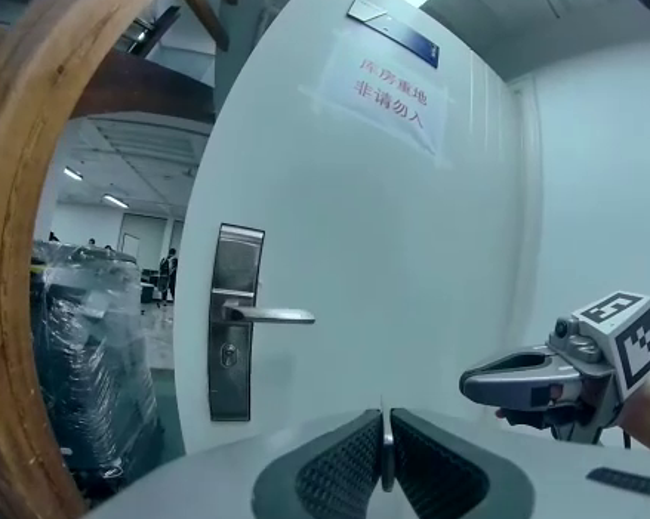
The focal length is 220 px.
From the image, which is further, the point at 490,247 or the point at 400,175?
the point at 490,247

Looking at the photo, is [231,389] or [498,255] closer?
[231,389]

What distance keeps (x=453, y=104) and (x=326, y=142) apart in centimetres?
44.2

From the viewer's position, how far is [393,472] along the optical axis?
7.2 centimetres

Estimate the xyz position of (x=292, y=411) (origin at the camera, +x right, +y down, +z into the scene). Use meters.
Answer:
(-0.078, 0.290, 0.381)

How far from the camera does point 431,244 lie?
0.490 m

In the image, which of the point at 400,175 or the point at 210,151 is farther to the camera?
the point at 400,175

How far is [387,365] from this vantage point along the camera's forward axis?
0.440 m

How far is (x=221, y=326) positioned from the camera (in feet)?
1.170

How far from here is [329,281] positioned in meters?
0.420

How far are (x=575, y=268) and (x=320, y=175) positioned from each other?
77.3 centimetres

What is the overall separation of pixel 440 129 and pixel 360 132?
0.248 metres

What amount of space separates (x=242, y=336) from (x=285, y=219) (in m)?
0.211

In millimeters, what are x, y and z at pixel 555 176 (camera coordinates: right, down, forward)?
(765, -344, 518)

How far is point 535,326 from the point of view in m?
0.496

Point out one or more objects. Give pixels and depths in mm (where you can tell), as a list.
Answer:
- paper notice (384, 92)
- thin metal key (387, 445)
- lock plate (236, 328): 363 mm

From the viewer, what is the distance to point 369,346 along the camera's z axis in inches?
17.04

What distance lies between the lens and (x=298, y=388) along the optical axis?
388mm
